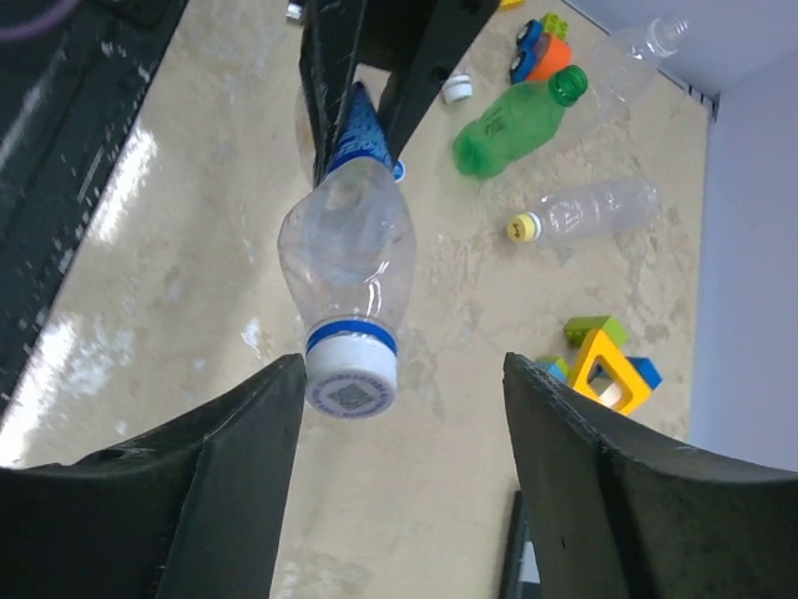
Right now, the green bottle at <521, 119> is 35.7 centimeters from the gripper tips.
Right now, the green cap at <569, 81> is 35.1 centimeters from the gripper tips.
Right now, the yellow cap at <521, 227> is 38.7 centimeters from the gripper tips.
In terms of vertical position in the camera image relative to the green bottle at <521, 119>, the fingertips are further down.
